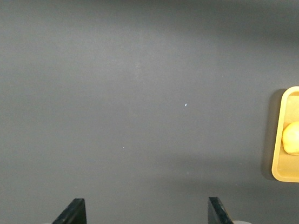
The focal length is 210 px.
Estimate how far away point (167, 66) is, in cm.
57.9
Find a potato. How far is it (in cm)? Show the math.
Pixel: (296, 138)
Opposite edges: (296, 121), (296, 154)
Span in the image = 154 − 121 = 33 px
True span ≈ 9.0 cm
Distance = focal length × true span / span in the image = 210 × 9.0 / 33 = 57.3 cm
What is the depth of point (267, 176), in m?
0.615
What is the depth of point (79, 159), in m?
0.630
